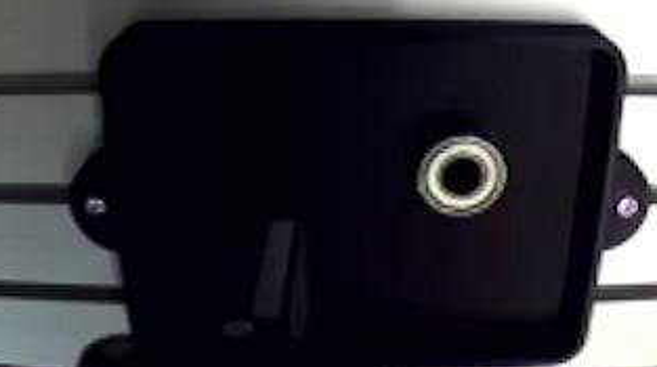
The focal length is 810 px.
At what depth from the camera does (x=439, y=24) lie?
0.297m

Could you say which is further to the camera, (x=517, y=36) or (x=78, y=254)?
(x=78, y=254)

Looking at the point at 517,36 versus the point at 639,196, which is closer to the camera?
the point at 517,36

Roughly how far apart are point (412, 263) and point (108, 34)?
0.156 meters

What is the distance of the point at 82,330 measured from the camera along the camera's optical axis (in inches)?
14.31

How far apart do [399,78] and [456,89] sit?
2.2 cm

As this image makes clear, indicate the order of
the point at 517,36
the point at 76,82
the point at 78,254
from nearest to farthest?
1. the point at 517,36
2. the point at 76,82
3. the point at 78,254

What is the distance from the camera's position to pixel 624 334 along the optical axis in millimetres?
362

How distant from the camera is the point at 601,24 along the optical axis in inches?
11.84

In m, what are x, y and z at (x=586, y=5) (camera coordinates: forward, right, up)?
(0.298, 0.101, 0.069)

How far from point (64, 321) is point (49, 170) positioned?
0.078 meters

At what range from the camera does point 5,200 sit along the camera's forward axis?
1.111ft

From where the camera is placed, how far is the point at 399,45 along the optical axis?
29.7 centimetres

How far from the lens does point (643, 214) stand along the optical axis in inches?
12.71

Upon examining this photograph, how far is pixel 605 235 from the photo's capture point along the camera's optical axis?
32.5 cm

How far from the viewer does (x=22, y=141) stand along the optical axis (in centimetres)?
32.5

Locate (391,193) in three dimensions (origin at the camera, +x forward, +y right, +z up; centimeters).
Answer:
(32.3, 2.5, -0.4)

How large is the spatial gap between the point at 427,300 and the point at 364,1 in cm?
13.1

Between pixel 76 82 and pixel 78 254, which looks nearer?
pixel 76 82

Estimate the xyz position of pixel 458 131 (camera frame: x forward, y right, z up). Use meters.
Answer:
(0.311, 0.051, 0.020)

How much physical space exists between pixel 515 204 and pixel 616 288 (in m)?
0.075

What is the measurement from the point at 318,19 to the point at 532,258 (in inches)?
5.32

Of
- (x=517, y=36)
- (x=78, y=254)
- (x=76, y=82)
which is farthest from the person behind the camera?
(x=78, y=254)
